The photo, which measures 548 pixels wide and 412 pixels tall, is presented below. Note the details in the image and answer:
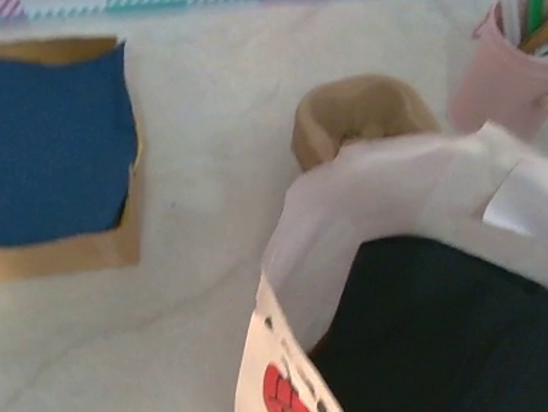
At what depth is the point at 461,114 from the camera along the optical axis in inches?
21.32

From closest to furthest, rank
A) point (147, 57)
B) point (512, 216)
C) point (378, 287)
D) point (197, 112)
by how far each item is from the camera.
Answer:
point (512, 216) < point (378, 287) < point (197, 112) < point (147, 57)

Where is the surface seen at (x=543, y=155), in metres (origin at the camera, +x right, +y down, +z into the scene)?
(0.099, -0.018, 0.202)

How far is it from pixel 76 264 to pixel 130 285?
4.4 cm

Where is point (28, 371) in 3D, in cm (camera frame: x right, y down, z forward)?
(-17.9, 12.1, 39.7)

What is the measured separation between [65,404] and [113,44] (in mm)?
308

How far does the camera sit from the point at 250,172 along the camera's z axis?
20.01 inches

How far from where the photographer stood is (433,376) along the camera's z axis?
24.6 centimetres

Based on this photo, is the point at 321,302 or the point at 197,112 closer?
the point at 321,302

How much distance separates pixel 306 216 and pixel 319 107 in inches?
10.38

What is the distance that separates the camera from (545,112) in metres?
0.501

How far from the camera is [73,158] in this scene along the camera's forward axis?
0.462 meters

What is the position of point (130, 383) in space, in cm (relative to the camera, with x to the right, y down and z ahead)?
(-10.5, 12.9, 39.7)

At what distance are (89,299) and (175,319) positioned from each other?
0.070 meters

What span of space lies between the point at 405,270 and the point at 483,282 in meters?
0.037

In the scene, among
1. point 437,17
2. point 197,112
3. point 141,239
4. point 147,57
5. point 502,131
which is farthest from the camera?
point 437,17

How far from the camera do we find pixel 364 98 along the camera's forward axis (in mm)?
461

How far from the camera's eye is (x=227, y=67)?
58.0cm

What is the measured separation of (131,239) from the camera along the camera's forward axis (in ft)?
1.392

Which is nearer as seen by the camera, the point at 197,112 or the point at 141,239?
the point at 141,239

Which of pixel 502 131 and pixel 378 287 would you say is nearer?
pixel 502 131

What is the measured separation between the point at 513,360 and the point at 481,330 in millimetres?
19

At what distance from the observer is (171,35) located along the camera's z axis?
60.1 cm
